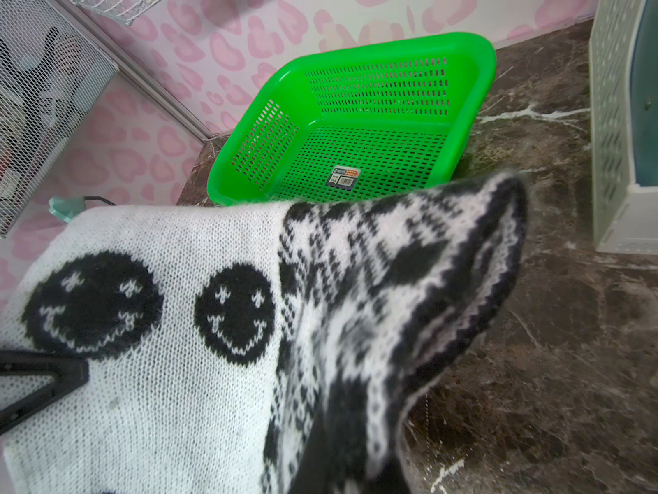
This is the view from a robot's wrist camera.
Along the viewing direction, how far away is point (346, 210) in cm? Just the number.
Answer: 14.8
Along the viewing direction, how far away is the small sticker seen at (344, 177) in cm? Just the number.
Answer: 43.2
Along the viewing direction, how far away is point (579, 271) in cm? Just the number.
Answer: 24.1
